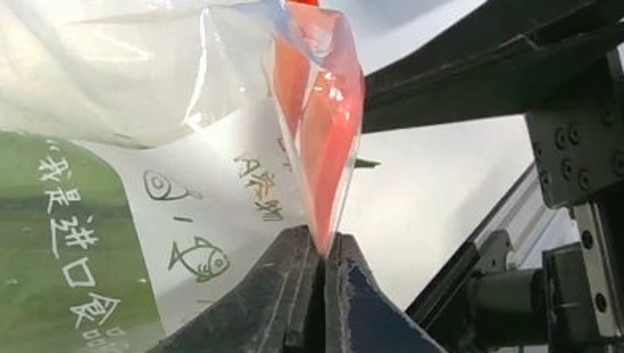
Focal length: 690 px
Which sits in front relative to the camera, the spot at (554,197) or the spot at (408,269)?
the spot at (554,197)
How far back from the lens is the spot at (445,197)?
58.7 cm
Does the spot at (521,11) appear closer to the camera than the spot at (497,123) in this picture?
yes
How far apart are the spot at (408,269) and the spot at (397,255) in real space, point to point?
1.8 cm
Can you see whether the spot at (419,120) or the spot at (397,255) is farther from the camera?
the spot at (397,255)
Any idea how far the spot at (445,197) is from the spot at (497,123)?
15.8 cm
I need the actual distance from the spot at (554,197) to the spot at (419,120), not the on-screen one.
5.1 cm
